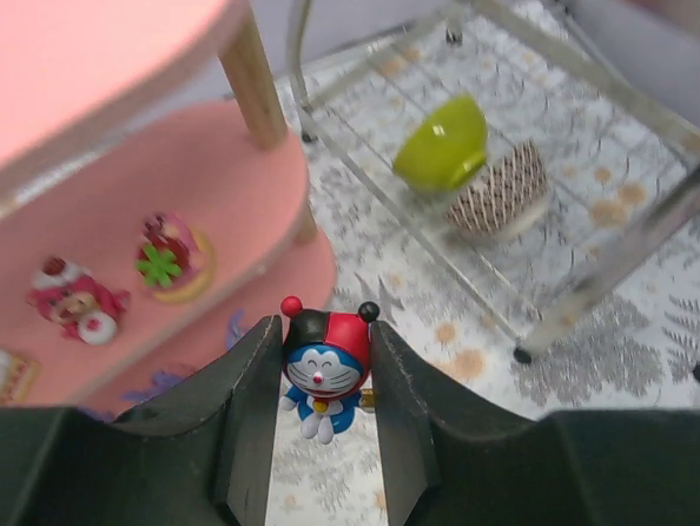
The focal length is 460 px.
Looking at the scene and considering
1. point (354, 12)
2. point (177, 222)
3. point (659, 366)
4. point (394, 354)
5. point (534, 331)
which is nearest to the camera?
point (394, 354)

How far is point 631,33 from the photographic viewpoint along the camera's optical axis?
616 mm

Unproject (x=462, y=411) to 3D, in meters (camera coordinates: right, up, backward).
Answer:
(0.018, -0.024, -0.076)

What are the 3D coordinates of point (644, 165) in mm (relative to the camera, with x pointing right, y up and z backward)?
(346, 114, -557)

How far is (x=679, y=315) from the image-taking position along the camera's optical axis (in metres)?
0.477

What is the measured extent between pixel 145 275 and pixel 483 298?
0.345 metres

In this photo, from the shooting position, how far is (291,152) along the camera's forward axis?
0.365 metres

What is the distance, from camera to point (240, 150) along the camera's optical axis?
0.371 metres

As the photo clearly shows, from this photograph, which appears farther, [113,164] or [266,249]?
[113,164]

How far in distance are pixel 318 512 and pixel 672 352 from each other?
37.8cm

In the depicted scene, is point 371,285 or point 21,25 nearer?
point 21,25

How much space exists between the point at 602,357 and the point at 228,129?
1.366 ft

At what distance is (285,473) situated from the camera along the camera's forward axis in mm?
443

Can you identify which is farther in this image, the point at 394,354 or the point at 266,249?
the point at 266,249

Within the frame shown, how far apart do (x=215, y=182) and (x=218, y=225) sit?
4.0 cm

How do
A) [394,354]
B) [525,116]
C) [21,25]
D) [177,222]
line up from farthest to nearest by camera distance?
[525,116] → [177,222] → [21,25] → [394,354]

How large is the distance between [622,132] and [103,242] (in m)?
0.592

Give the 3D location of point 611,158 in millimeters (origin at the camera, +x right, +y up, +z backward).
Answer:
(312, 125, -565)

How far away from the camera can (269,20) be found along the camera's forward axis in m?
0.649

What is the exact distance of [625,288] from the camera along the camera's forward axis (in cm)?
49.4

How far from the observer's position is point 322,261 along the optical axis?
0.510 m

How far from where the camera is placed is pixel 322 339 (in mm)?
137

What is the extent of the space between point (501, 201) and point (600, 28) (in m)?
0.418
